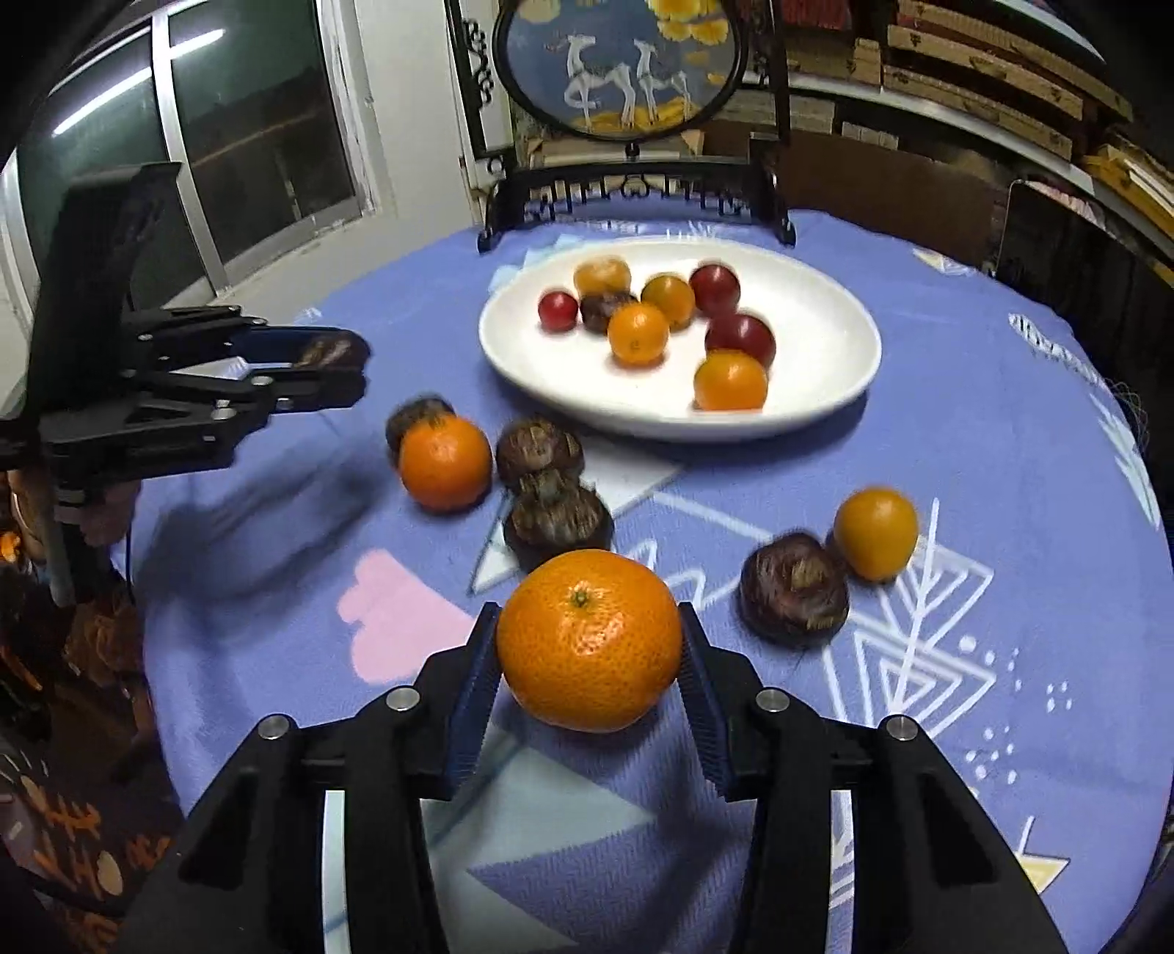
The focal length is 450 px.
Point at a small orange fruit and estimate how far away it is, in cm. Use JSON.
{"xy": [874, 531], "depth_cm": 14.4}
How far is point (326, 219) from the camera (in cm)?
102.2
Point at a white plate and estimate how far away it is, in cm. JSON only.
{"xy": [821, 352], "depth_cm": 25.2}
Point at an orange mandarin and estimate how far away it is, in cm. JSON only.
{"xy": [588, 638], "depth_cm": 9.1}
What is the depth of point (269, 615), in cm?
17.3
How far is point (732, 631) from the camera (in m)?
0.155
